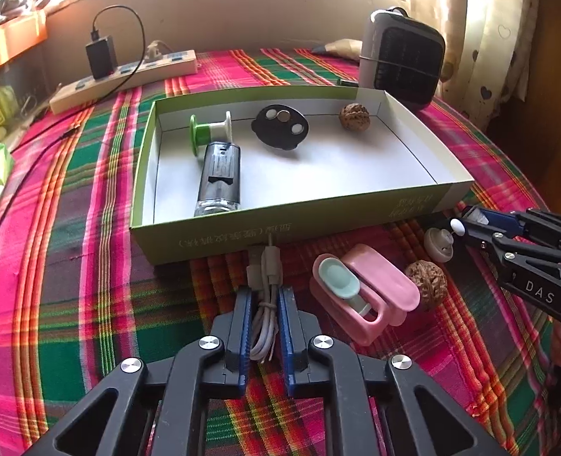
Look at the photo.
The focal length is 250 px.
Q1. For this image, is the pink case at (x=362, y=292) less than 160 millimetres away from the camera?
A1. Yep.

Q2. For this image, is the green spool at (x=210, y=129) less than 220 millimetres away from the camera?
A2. Yep.

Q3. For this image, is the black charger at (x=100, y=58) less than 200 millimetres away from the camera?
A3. Nope.

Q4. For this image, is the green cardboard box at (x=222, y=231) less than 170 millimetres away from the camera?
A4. Yep.

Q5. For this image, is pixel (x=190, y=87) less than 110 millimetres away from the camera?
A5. Nope.

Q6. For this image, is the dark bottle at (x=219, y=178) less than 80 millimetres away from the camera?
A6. Nope.

